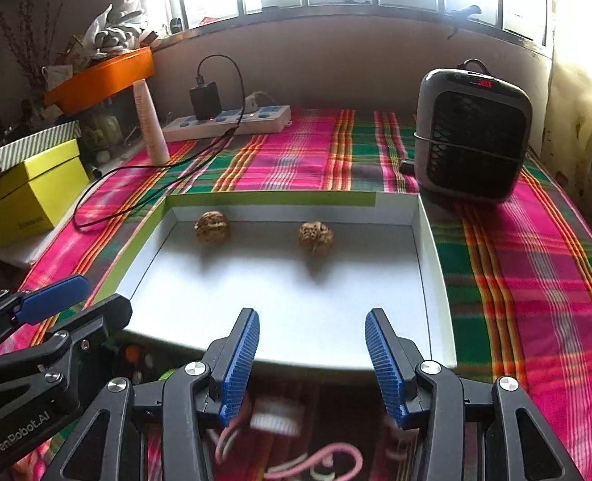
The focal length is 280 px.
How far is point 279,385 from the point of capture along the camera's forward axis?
5.82 inches

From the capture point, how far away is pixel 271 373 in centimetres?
13.4

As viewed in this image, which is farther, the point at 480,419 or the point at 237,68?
the point at 237,68

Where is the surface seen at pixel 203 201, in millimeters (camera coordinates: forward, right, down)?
(251, -88, -38)

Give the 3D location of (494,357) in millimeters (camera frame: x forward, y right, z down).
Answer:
(135, 131, 78)

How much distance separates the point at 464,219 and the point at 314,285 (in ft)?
0.53

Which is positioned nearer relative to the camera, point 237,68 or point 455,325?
point 455,325

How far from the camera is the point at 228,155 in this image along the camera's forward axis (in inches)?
14.74

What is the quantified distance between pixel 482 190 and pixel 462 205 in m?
0.03

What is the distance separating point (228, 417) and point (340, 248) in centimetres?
16.9

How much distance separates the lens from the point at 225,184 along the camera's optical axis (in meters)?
0.32

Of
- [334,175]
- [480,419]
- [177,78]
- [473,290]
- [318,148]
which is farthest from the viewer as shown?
[177,78]

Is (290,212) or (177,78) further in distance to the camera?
(177,78)

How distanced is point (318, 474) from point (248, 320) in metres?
0.09

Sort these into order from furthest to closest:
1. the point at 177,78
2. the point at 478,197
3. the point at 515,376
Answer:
1. the point at 177,78
2. the point at 478,197
3. the point at 515,376

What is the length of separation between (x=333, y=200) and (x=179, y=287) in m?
0.15

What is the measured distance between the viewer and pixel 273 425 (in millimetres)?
131

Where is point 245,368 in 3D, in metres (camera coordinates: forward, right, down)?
(0.091, -0.019, 0.046)

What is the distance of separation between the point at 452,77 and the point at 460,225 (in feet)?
0.46

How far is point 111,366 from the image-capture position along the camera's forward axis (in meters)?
0.15

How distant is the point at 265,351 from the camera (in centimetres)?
16.5

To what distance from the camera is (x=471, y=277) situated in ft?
0.60

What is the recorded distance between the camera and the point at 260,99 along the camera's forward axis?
0.46 metres
